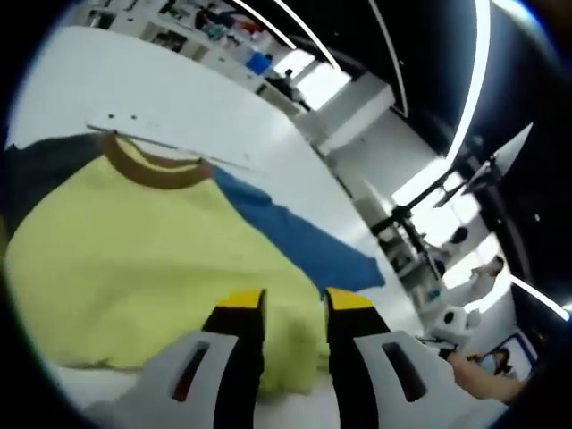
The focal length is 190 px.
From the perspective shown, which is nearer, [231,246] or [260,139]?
[231,246]

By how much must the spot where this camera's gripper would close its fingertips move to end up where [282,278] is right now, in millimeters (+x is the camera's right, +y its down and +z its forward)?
(-8, 19, 59)

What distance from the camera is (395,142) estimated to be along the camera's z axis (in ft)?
12.963

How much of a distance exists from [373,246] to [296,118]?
6.621ft

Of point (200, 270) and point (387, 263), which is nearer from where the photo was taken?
point (200, 270)

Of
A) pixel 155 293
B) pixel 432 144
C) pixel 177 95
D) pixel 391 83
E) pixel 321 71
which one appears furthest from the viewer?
pixel 321 71

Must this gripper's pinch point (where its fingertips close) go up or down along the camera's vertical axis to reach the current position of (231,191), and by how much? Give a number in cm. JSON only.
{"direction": "up", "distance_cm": 7.1}

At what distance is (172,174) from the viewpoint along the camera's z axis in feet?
0.488

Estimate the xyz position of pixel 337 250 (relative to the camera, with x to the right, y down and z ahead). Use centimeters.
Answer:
(8.0, 7.4, 33.6)

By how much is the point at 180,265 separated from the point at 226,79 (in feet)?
2.508

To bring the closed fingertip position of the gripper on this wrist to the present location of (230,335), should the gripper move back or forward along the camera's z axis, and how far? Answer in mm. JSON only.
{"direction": "back", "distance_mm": 62}

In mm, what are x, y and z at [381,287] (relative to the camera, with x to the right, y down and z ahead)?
(209, 184, 391)

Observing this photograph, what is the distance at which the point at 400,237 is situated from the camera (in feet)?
6.250

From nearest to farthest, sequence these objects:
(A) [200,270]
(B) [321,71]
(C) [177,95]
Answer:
(A) [200,270] < (C) [177,95] < (B) [321,71]

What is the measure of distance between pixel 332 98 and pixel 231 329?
4.516 m

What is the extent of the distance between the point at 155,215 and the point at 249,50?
2590 millimetres

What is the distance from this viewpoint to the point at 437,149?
3405mm

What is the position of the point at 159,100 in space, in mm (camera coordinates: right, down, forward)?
(-217, -177, 211)

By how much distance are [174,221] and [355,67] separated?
5281 mm

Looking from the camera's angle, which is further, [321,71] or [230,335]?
[321,71]

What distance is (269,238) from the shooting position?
216 millimetres

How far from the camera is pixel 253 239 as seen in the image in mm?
194

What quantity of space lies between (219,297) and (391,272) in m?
0.568

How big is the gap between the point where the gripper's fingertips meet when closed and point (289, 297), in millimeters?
52

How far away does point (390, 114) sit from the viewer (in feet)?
13.166

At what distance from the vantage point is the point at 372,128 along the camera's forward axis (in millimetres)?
4229

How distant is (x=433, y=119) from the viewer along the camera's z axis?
287.2cm
